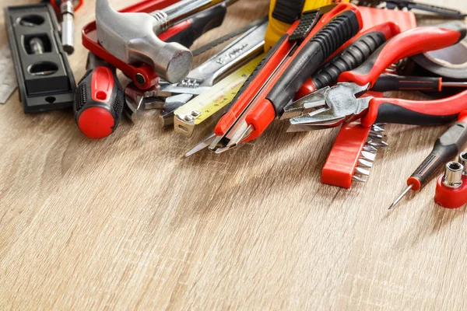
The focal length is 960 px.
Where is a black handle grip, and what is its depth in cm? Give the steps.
Pixel: (313, 57)
Edges: (272, 103), (354, 12)
Apparent size = √((354 - 272)² + (103 - 12)²) = 122 px
Actual size ≈ 9.9 cm
Distance = focal length × actual size / apparent size = 960 × 9.9 / 122 = 77.9 cm
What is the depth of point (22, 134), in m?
0.782
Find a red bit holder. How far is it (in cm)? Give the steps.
Pixel: (346, 153)
Edges: (332, 185), (374, 92)
Apparent size = √((374 - 332)² + (185 - 92)²) = 102 px
Actual size ≈ 7.9 cm
Distance = focal length × actual size / apparent size = 960 × 7.9 / 102 = 74.4 cm
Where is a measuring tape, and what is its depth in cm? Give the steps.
Pixel: (212, 99)
Edges: (175, 130), (264, 55)
Apparent size = √((264 - 175)² + (130 - 55)²) = 116 px
Actual size ≈ 9.5 cm
Distance = focal length × actual size / apparent size = 960 × 9.5 / 116 = 78.6 cm
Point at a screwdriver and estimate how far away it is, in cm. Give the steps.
Pixel: (98, 99)
Edges: (96, 138), (100, 58)
Apparent size = √((100 - 96)² + (138 - 58)²) = 80 px
Actual size ≈ 6.3 cm
Distance = focal length × actual size / apparent size = 960 × 6.3 / 80 = 75.6 cm
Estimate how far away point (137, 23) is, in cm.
79.5
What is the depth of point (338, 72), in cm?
79.2
